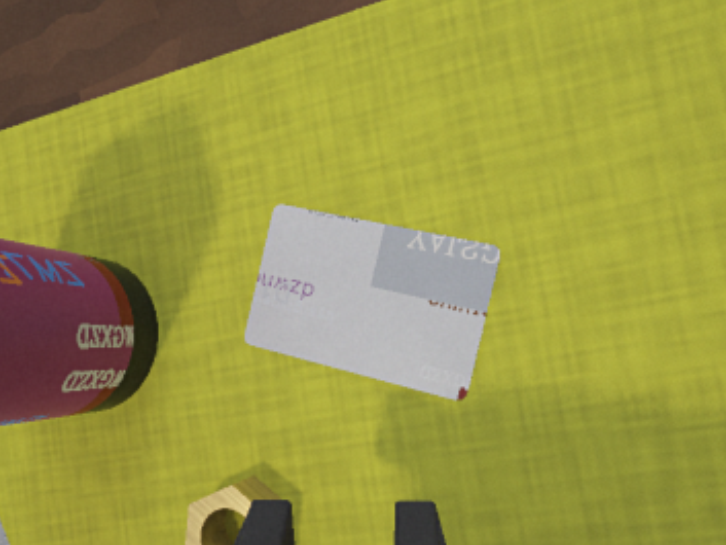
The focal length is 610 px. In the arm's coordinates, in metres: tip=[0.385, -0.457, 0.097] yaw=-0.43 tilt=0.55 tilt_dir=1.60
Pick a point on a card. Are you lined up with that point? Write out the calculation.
Card: at (373, 299)
Spot straight below the gripper: (395, 484)
Gap right in the picture ≈ -0.008 m
Gap up in the picture ≈ 0.065 m
Picture right, in the arm's axes = (cos(yaw), sin(yaw)) = (cos(-0.43), sin(-0.43)) = (0.909, -0.417)
Picture up, in the arm's axes = (-sin(yaw), cos(yaw)) = (0.417, 0.909)
Move = gap right × picture right + gap up × picture up = -0.008 × (0.909, -0.417) + 0.065 × (0.417, 0.909) = (0.020, 0.062) m
Target = tip + move = (0.385, -0.457) + (0.020, 0.062) = (0.405, -0.395) m
Distance to move = √(0.020² + 0.062²) = 0.065 m
Lined up (within 0.02 m)? 0.065 ≥ 0.02, so no
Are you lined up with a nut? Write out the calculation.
Nut: at (212, 527)
Spot straight below the gripper: (395, 484)
Gap right in the picture ≈ -0.067 m
Gap up in the picture ≈ -0.017 m
Picture right, in the arm's axes = (cos(yaw), sin(yaw)) = (cos(-0.43), sin(-0.43)) = (0.909, -0.417)
Picture up, in the arm's axes = (-sin(yaw), cos(yaw)) = (0.417, 0.909)
Move = gap right × picture right + gap up × picture up = -0.067 × (0.909, -0.417) + (-0.017) × (0.417, 0.909) = (-0.068, 0.012) m
Target = tip + move = (0.385, -0.457) + (-0.068, 0.012) = (0.317, -0.445) m
Distance to move = √((-0.068)² + 0.012²) = 0.069 m
Lined up (within 0.02 m)? 0.069 ≥ 0.02, so no
